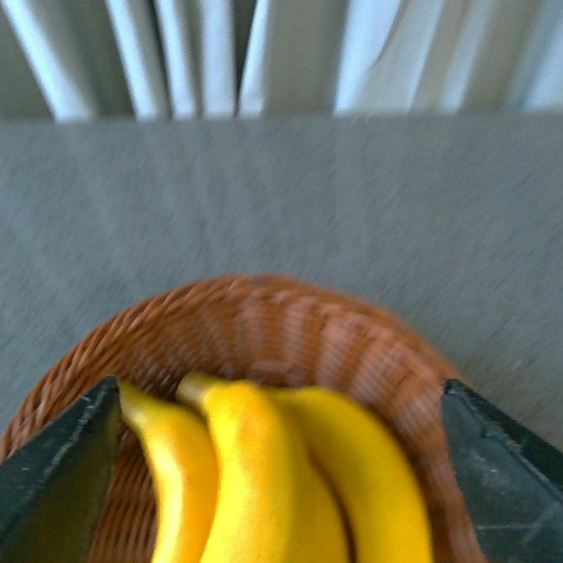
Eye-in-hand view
How far ahead along the tool axis is the yellow banana at pixel (174, 434) from the TCP?
Options: 13.4 cm | 9.1 cm | 6.2 cm
9.1 cm
What's the left-right and up-down distance between where the gripper is pointing and the yellow banana at pixel (174, 434)?
Options: left 4.3 cm, down 11.3 cm | right 4.3 cm, down 11.3 cm | left 4.3 cm, up 11.3 cm | right 4.3 cm, up 11.3 cm
left 4.3 cm, down 11.3 cm
Tell me the gap between the fingertips and the wicker basket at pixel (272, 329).
Options: 17.5 cm | 34.4 cm
17.5 cm
